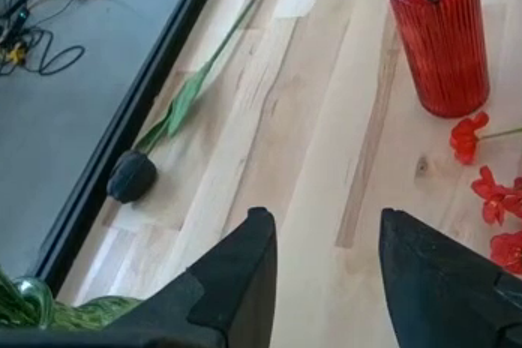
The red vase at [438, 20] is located 8.1 in from the end effector's fingertips.
